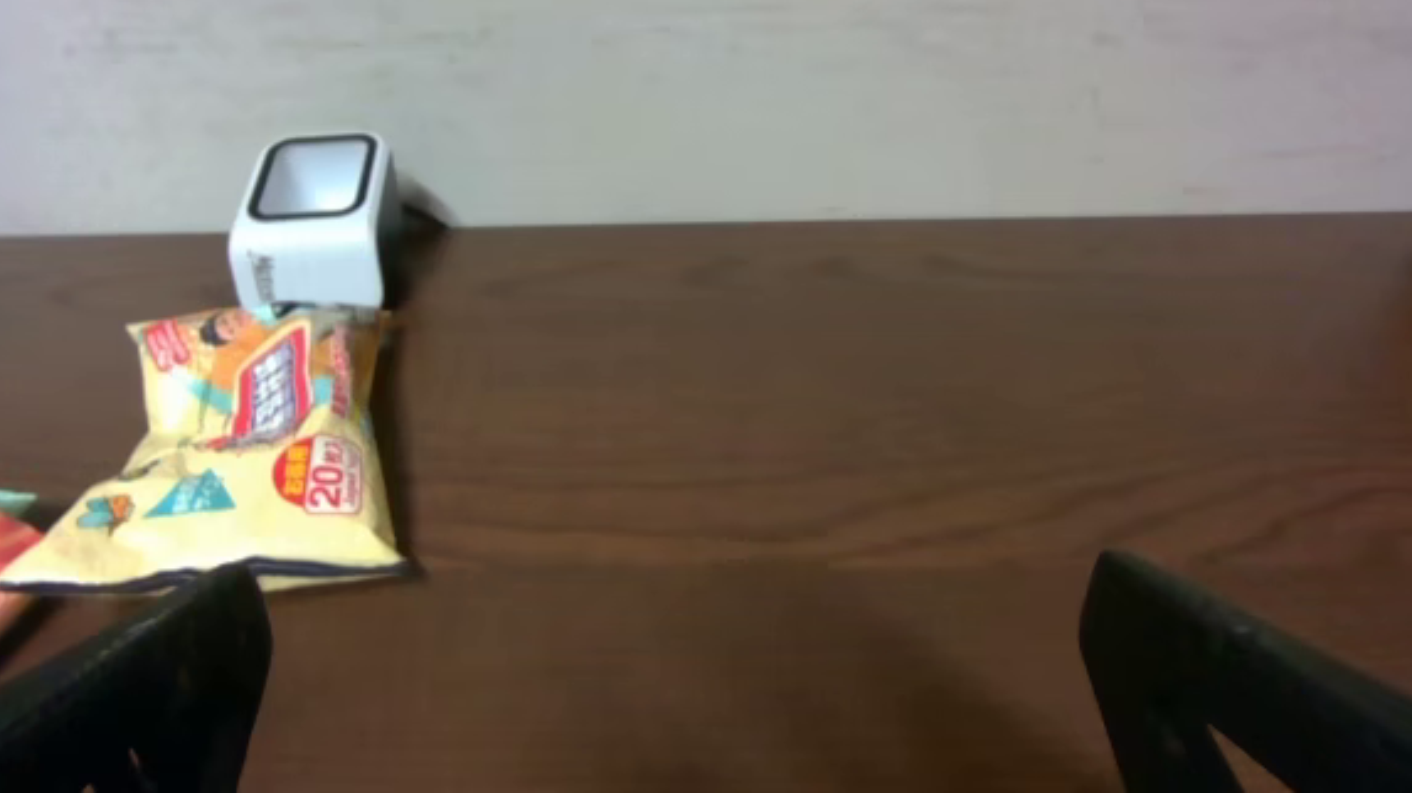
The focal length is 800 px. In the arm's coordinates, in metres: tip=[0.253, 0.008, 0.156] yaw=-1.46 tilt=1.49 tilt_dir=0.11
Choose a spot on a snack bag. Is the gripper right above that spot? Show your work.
Snack bag: pixel (245, 486)
Spot straight below the gripper: below the picture
Gap right in the picture ≈ -0.163 m
Gap up in the picture ≈ 0.168 m
Picture right, in the arm's axes = (cos(yaw), sin(yaw)) = (cos(-1.46), sin(-1.46)) = (0.111, -0.994)
Picture up, in the arm's axes = (-sin(yaw), cos(yaw)) = (0.994, 0.111)
Move = gap right × picture right + gap up × picture up = -0.163 × (0.111, -0.994) + 0.168 × (0.994, 0.111) = (0.149, 0.181) m
Target = tip + move = (0.253, 0.008) + (0.149, 0.181) = (0.402, 0.189) m
Distance to move = √(0.149² + 0.181²) = 0.234 m
Lined up (within 0.02 m)? 0.234 ≥ 0.02, so no
